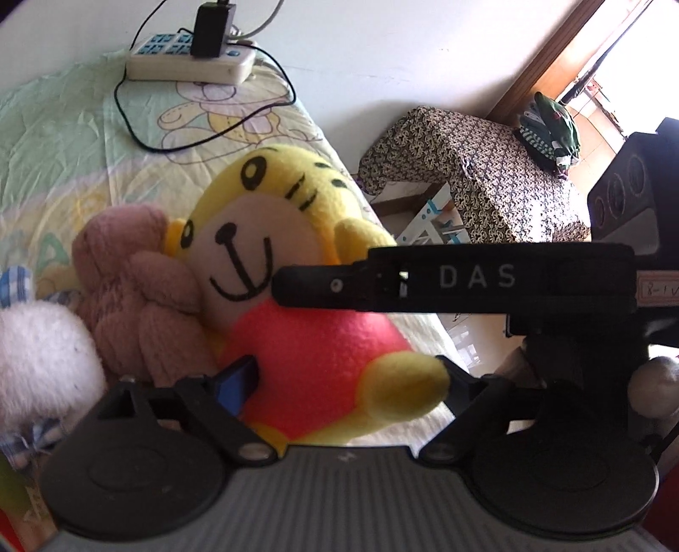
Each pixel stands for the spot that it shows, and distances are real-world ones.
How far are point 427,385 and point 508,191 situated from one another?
748mm

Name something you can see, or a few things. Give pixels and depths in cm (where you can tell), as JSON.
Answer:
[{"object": "black charger", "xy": [213, 31], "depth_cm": 23.8}, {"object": "pink-red belly", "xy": [306, 340], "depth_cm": 12.1}, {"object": "brown plush", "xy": [132, 289], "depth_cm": 13.4}, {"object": "patterned covered table", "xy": [475, 170], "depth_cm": 67.5}, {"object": "white plush", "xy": [38, 361]}]

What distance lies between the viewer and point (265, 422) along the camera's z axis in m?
0.124

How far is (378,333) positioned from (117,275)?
0.139m

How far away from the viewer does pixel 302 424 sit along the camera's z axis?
0.120m

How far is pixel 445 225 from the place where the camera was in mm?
936

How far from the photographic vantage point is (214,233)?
14.6cm

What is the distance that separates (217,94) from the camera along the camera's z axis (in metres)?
0.295

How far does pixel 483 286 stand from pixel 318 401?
0.078m

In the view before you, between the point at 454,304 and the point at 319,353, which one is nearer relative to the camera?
the point at 454,304

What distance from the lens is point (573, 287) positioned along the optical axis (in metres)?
0.064

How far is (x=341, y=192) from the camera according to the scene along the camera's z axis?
148mm

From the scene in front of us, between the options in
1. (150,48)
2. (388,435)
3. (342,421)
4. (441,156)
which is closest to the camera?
(342,421)

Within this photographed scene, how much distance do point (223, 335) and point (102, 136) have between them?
262 mm

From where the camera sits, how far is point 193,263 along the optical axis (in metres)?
0.149

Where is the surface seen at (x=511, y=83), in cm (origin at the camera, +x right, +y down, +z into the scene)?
(57.3, -70.8, 85.0)

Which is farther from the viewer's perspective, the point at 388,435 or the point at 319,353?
the point at 388,435

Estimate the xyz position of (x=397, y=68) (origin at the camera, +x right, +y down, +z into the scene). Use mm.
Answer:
(115, -519, 634)
